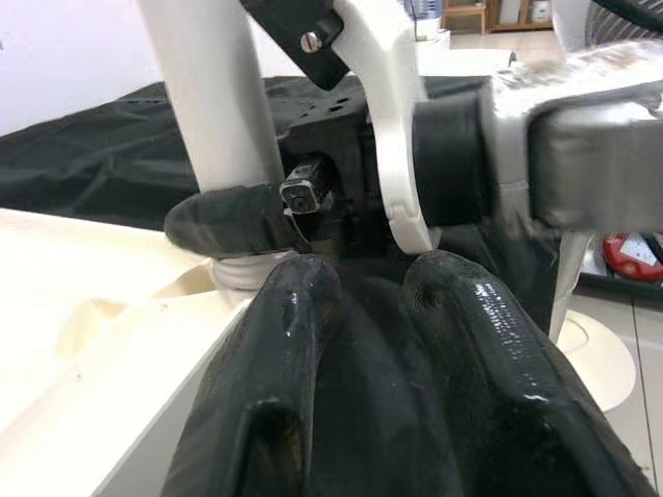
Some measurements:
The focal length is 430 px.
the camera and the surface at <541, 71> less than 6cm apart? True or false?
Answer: False.
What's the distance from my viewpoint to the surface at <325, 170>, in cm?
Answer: 13.6cm from the camera.
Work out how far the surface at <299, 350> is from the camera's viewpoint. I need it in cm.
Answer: Around 6.4cm.
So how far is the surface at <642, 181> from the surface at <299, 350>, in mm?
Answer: 100mm or so.
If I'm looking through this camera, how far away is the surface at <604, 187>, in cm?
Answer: The surface at <604, 187> sits about 11.2cm away.
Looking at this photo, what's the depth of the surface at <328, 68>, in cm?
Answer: That's 12.6cm.
